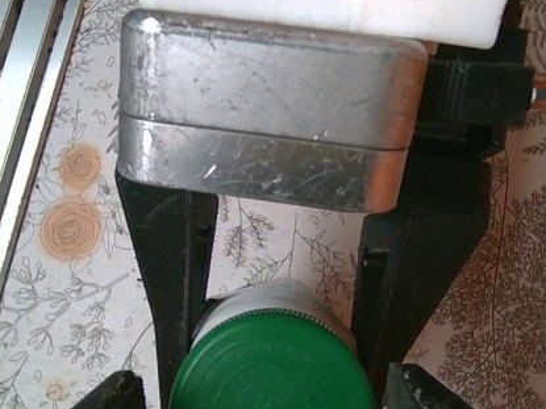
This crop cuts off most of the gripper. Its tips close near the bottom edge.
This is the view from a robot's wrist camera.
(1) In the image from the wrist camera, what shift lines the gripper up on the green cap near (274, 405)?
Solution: 0.2 centimetres right, then 0.4 centimetres down
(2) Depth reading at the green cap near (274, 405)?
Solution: 9.8 centimetres
